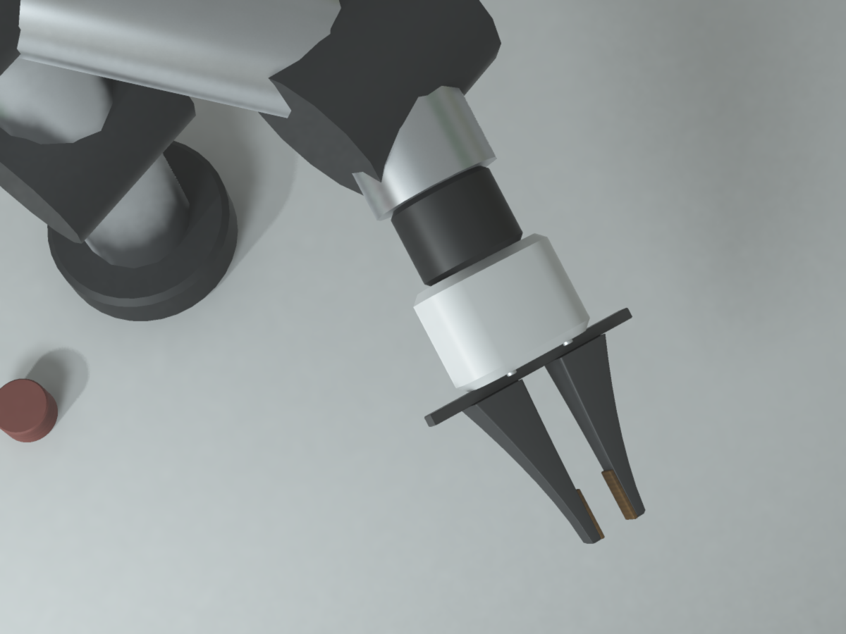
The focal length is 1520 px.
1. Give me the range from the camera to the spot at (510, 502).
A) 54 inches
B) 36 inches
B)
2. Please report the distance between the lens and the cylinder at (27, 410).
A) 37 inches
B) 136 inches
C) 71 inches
A)
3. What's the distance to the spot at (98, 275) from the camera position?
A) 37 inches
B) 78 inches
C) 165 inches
A)
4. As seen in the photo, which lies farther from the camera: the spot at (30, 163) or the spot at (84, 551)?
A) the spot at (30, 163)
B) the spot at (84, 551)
B)
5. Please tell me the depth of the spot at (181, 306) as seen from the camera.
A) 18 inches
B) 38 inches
B)
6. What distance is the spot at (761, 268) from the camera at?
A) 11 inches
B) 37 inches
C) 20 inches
B)
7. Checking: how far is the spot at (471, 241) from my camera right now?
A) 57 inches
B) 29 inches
B)
